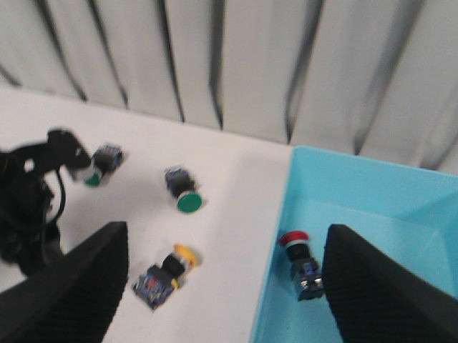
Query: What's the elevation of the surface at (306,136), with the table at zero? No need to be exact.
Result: Its height is 4 centimeters.
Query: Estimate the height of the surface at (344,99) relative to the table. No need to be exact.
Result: It's 13 centimeters up.
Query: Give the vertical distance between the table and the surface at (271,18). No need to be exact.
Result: Its height is 24 centimeters.
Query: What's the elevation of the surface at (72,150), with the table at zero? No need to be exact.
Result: It's 19 centimeters up.
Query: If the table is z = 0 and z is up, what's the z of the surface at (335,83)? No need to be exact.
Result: It's 16 centimeters up.
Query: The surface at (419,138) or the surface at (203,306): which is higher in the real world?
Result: The surface at (419,138) is higher.
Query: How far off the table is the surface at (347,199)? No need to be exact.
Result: Its height is 3 centimeters.
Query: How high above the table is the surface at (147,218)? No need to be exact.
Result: Its height is 0 centimeters.
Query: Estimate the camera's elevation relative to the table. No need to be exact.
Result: The camera is at 43 centimeters.
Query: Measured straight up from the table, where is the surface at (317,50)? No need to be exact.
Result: It's 20 centimeters up.
